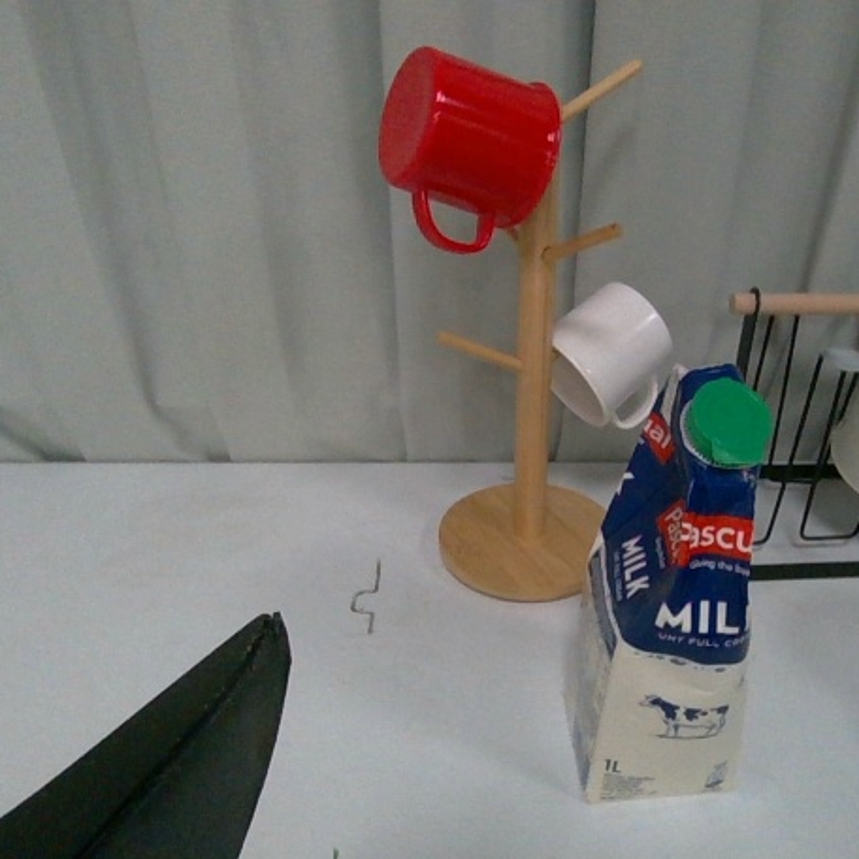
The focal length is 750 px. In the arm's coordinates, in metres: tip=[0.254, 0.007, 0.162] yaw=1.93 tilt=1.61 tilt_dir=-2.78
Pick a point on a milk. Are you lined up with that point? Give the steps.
Milk: at (673, 594)
Spot straight below the gripper: below the picture
Offset right in the picture ≈ 0.057 m
Offset up in the picture ≈ 0.151 m
Picture right, in the arm's axes = (cos(yaw), sin(yaw)) = (cos(1.93), sin(1.93)) = (-0.352, 0.936)
Picture up, in the arm's axes = (-sin(yaw), cos(yaw)) = (-0.936, -0.352)
Move = offset right × picture right + offset up × picture up = 0.057 × (-0.352, 0.936) + 0.151 × (-0.936, -0.352) = (-0.161, 0.000) m
Target = tip + move = (0.254, 0.007) + (-0.161, 0.000) = (0.093, 0.007) m
Distance to move = √((-0.161)² + 0.000²) = 0.161 m
Lined up (within 0.02 m)? 0.161 ≥ 0.02, so no
